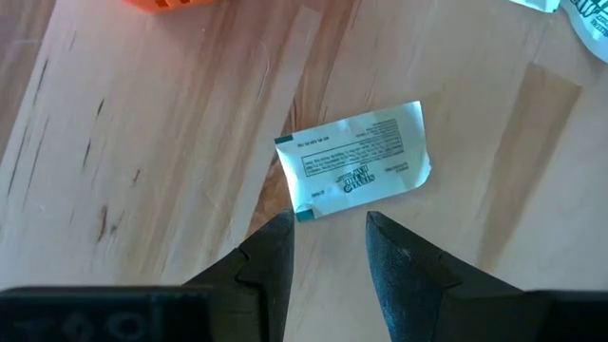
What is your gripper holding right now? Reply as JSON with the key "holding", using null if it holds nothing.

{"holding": null}

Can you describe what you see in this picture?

A pale green and white printed packet lies on a wooden surface just beyond two dark gripper fingers, with part of an orange object at the top left and more similar packaging at the top right.

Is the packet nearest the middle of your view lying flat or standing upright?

It is lying flat.

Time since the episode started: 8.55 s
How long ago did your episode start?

8.55 s ago

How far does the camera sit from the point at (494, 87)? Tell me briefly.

Somewhere near 13.5 centimetres.

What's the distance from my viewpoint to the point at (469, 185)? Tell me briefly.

Maybe 13.6 centimetres.

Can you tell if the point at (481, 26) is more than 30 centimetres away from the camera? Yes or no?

No

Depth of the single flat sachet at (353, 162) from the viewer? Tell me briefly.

12.2 centimetres from the camera.

